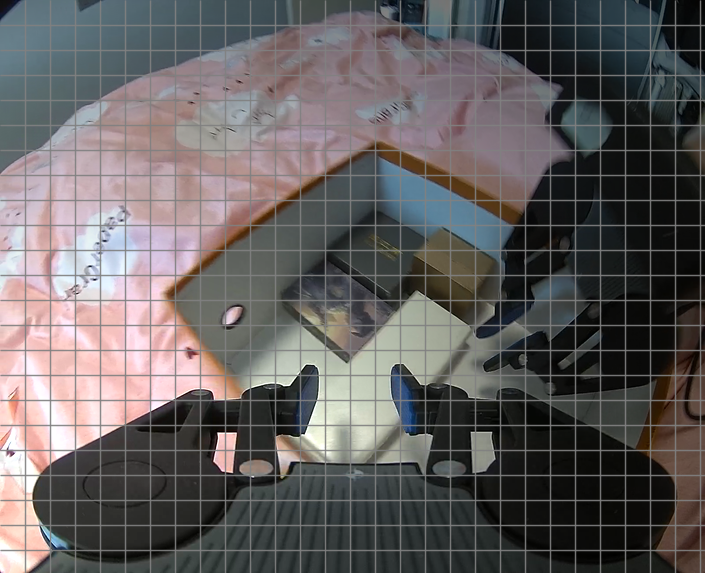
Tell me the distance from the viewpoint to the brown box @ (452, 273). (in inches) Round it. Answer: 9 inches
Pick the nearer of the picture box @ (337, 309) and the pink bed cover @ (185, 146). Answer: the picture box
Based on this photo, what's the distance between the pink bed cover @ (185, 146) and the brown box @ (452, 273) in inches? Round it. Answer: 14 inches
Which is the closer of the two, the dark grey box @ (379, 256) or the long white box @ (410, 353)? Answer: the long white box
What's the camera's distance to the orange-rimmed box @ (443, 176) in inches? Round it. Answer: 9 inches
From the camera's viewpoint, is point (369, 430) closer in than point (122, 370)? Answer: yes
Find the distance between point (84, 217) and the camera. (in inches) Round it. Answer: 12 inches
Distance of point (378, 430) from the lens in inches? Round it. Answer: 8 inches
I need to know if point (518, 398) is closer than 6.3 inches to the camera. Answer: yes
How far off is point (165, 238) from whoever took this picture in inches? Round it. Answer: 12 inches
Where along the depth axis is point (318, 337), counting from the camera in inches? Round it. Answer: 10 inches
